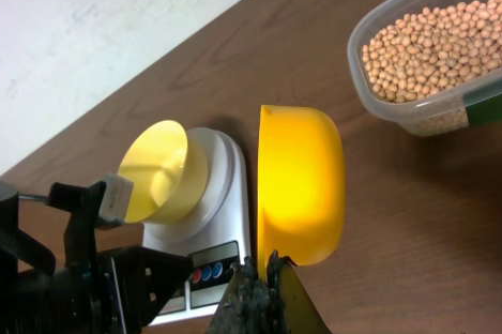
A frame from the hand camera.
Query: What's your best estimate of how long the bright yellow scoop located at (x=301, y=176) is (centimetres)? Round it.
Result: 6
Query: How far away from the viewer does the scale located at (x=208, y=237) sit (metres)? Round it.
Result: 0.37
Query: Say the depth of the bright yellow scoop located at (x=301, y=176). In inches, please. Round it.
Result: 4
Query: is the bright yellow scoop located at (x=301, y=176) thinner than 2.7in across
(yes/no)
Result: Yes
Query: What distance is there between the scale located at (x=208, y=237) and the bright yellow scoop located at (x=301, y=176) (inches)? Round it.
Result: 11
